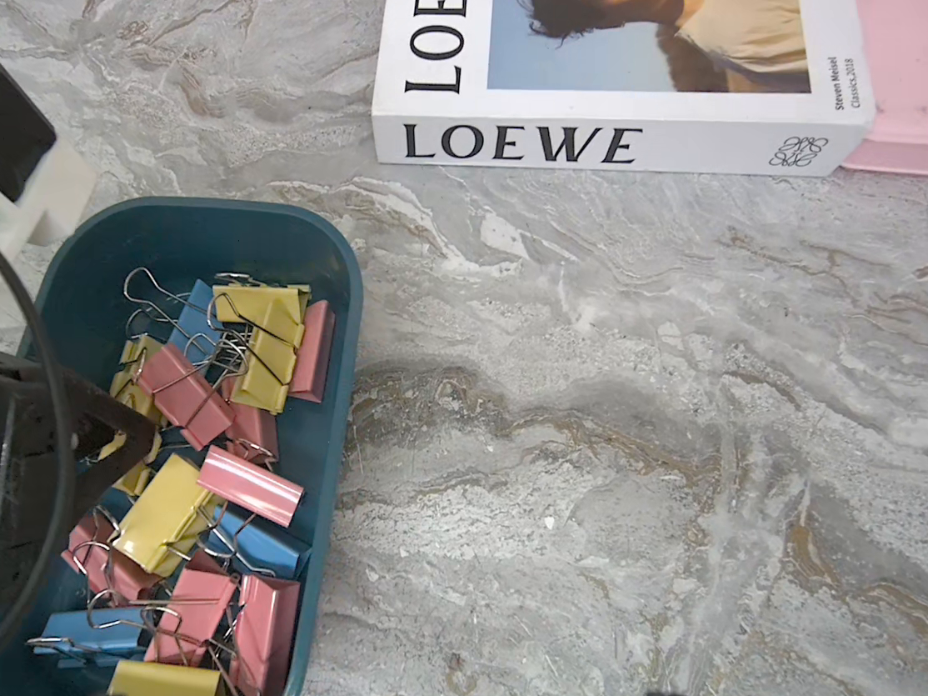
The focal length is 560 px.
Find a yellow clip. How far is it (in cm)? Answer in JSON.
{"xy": [174, 691], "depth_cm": 25.7}
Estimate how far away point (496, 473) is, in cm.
30.1
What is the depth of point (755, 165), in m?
0.330
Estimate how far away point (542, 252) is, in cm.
33.7
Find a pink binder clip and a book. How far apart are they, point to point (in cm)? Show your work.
Pink binder clip: at (263, 493), depth ≈ 27.5 cm
Book: at (624, 42), depth ≈ 32.8 cm
Offset in the image plane ≈ 31.2 cm
Depth offset = 32.8 − 27.5 = 5.3 cm
Distance = √(offset in the image plane² + depth offset²) = √(31.2² + 5.3²) = 31.6 cm
